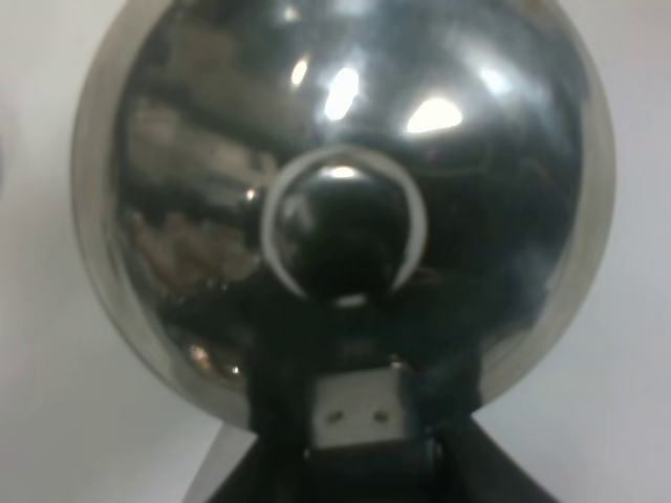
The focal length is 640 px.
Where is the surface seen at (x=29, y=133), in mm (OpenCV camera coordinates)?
(-90, -35, 189)

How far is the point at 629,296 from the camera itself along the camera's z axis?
25.8 cm

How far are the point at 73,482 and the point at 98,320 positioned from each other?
2.90 inches

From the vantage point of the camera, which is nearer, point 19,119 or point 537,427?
point 19,119

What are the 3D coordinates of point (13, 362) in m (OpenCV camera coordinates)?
(-0.109, 0.036, 0.216)

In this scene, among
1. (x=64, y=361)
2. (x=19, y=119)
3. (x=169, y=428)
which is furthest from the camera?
(x=169, y=428)

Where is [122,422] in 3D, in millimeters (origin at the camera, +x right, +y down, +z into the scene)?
(-88, 69, 263)

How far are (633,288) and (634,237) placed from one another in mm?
21

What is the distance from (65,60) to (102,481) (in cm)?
17.3

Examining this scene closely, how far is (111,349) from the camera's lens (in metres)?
0.244

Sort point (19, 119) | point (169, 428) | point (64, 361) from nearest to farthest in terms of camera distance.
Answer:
point (19, 119)
point (64, 361)
point (169, 428)

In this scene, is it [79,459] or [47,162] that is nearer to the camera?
[47,162]

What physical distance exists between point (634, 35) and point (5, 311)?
24.4 centimetres

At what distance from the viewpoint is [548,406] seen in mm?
263

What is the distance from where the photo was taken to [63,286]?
0.714 ft

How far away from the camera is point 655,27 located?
0.246 m

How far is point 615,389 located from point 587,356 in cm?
2.0

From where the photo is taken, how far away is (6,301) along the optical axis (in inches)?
8.07

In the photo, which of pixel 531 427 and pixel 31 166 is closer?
pixel 31 166

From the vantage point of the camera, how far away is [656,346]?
264 millimetres

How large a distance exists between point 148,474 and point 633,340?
8.50 inches

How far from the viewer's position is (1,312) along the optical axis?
0.206 m

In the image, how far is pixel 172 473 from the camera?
0.300 m
